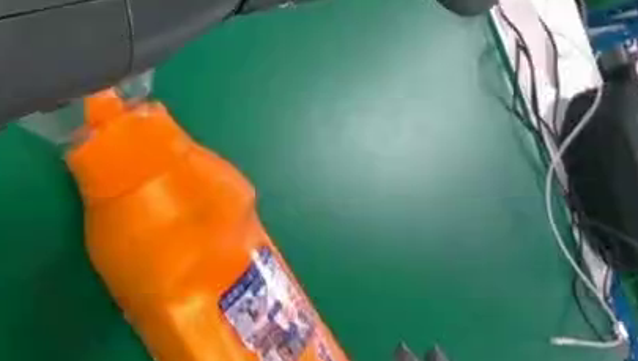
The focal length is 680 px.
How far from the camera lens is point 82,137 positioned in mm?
303

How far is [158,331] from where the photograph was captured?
318 mm

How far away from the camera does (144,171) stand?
1.014 ft

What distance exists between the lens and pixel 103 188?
1.007ft

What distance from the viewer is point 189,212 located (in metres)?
0.32
